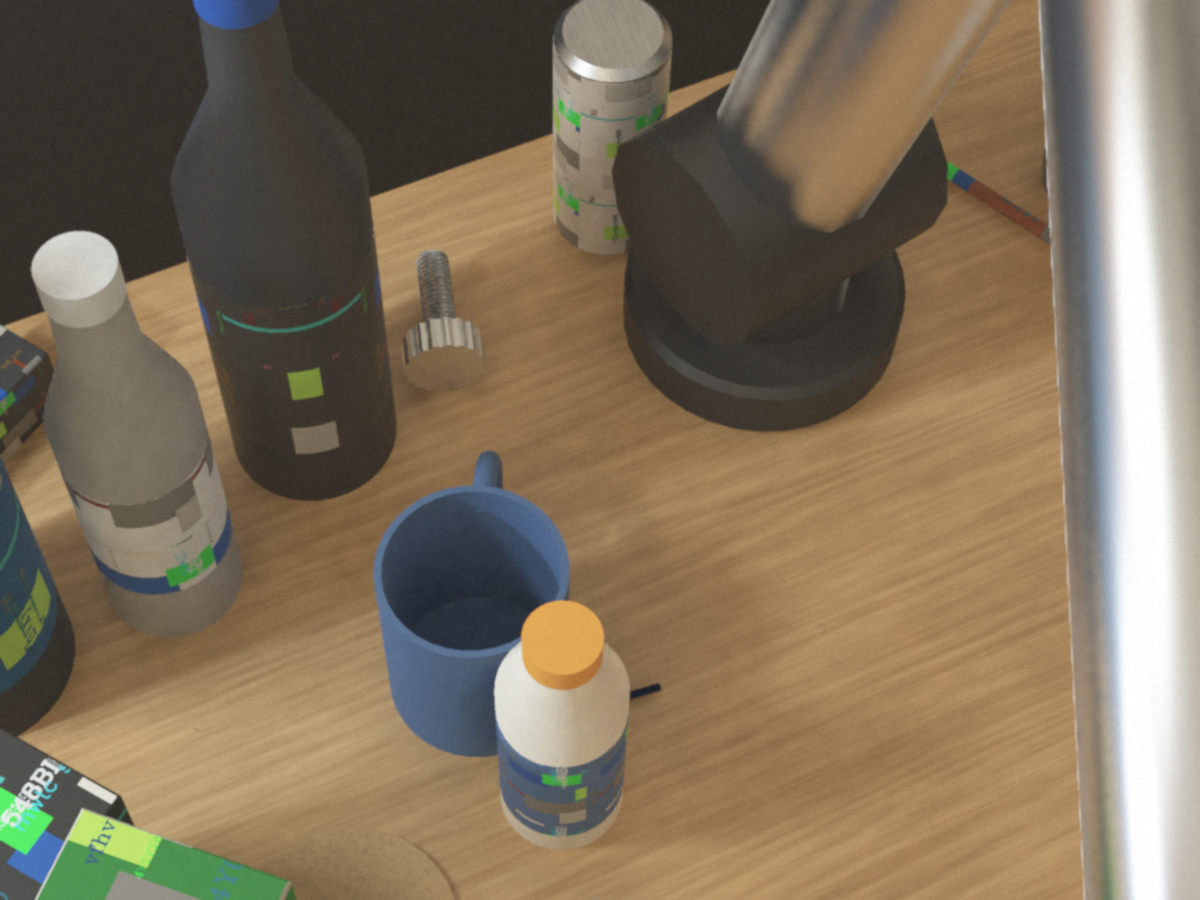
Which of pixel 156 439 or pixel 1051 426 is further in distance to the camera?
pixel 1051 426

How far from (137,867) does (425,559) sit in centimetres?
26.0

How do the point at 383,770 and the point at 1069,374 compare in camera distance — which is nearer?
the point at 1069,374

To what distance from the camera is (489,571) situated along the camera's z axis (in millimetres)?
906

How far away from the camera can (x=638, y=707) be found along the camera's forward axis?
2.967 feet

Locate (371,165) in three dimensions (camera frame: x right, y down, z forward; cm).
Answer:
(-16.9, -21.0, 154.7)

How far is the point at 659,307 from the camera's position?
3.193ft

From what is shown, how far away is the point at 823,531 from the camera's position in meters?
0.952

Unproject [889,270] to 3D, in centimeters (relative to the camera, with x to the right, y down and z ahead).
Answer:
(13.6, -8.5, 98.7)

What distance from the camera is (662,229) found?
0.917 meters

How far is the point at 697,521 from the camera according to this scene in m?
0.954

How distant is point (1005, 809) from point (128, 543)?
38.1 cm

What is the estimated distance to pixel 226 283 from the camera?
820 mm

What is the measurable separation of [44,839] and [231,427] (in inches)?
10.59

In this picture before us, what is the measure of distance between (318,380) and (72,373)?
0.129 metres

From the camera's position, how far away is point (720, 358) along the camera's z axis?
0.959m

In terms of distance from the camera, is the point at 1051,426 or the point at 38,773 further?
the point at 1051,426
